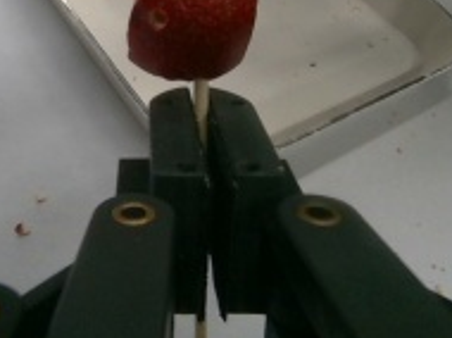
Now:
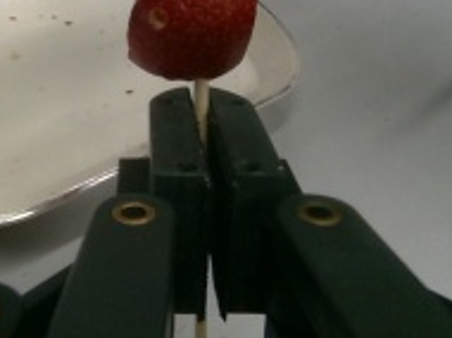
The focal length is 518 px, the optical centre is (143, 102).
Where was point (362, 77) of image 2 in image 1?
out of view
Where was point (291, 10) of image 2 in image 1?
out of view
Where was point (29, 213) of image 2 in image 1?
hidden
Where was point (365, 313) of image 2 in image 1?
on the gripper
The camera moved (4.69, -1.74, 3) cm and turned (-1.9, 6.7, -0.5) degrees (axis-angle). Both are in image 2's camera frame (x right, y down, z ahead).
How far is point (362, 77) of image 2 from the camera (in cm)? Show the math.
Same point in image 1: out of view, so can't triangulate
Depth ≈ 22.5 cm
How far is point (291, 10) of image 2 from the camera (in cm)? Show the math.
Same point in image 1: out of view, so can't triangulate
Depth ≈ 24.3 cm
